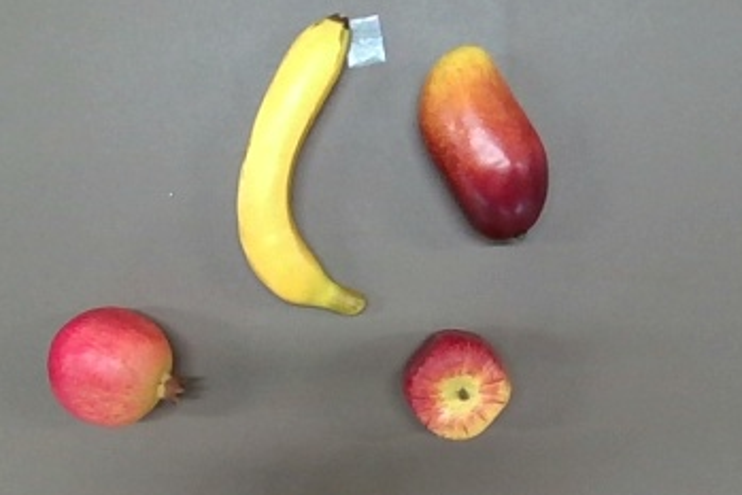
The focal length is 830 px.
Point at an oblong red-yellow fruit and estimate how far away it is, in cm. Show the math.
Pixel: (485, 143)
Edge pixels: (436, 64), (532, 227)
Span in pixels = sqrt((532 - 436)^2 + (227 - 64)^2) = 189 px
Real span ≈ 11.5 cm
Distance = focal length * real span / span in pixels = 830 * 11.5 / 189 = 50.5 cm
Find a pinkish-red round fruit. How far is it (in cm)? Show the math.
Pixel: (109, 366)
Edge pixels: (52, 387), (171, 346)
Span in pixels = sqrt((171 - 52)^2 + (387 - 346)^2) = 126 px
Real span ≈ 7.7 cm
Distance = focal length * real span / span in pixels = 830 * 7.7 / 126 = 50.7 cm
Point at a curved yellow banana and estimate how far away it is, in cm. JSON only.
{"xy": [279, 175], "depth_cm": 51.5}
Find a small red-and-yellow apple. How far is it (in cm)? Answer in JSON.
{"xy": [456, 383], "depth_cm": 51.3}
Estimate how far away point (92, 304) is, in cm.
57.0
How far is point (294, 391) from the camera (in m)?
0.580
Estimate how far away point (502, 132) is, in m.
0.490
